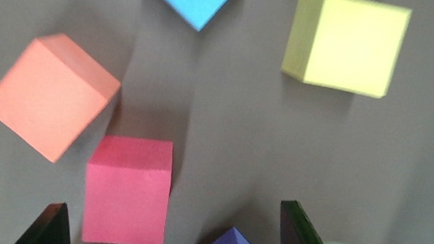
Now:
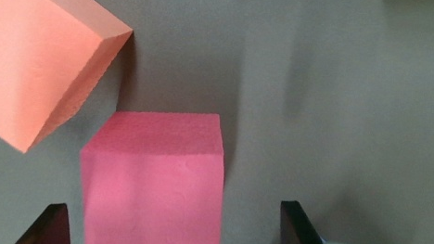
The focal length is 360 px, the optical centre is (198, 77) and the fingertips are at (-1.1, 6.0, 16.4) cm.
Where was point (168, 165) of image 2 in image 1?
[138, 175]
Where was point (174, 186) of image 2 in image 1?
[141, 188]
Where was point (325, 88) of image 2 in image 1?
[241, 130]
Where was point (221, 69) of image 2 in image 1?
[176, 112]
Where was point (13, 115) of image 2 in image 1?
[48, 140]
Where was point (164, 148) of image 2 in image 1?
[137, 164]
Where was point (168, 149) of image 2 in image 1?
[139, 165]
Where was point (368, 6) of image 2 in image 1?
[271, 82]
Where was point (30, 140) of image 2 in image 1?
[56, 155]
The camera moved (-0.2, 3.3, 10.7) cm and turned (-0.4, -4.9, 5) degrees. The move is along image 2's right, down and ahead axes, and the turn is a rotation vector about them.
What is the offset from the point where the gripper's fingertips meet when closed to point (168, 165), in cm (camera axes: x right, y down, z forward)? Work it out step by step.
In image 1: (138, 175)
Lens distortion: small
Corrected for the turn = (138, 175) rotated by (0.4, 4.9, -5) degrees = (178, 175)
Shift in x = 178 - 168 = 10 px
Pixels from centre = 178 - 198 = -20 px
Depth = (focal length · move right - pixels from centre · move ahead) / shift = (360 · (-0.2) - (-20) · 10.7) / 10 = (-72 - (-214)) / 10 = 142 / 10 = 14.2 cm
Right of the camera = (x - centre x) · depth / focal length = (168 - 198) · 14.2 / 360 = -1.2 cm
Down from the camera = (y - centre y) · depth / focal length = (165 - 77) · 14.2 / 360 = 3.5 cm
Offset = (right, down, depth) - fingertips = (-1.2, 3.5, 14.2) - (-1.1, 6.0, 16.4) = (-0.1, -2.5, -2.2) cm
Between the fingers? no
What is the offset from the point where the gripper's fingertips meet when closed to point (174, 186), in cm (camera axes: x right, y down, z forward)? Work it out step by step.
In image 1: (141, 188)
Lens distortion: small
Corrected for the turn = (141, 188) rotated by (0.4, 4.9, -5) degrees = (182, 187)
Shift in x = 182 - 174 = 8 px, too small to triangulate
Estimated depth ≈ 14.4 cm
Right of the camera = (x - centre x) · depth / focal length = (174 - 198) · 14.4 / 360 = -1.0 cm
Down from the camera = (y - centre y) · depth / focal length = (186 - 77) · 14.4 / 360 = 4.4 cm
Offset = (right, down, depth) - fingertips = (-1.0, 4.4, 14.4) - (-1.1, 6.0, 16.4) = (0.1, -1.6, -2.0) cm
Between the fingers? maybe
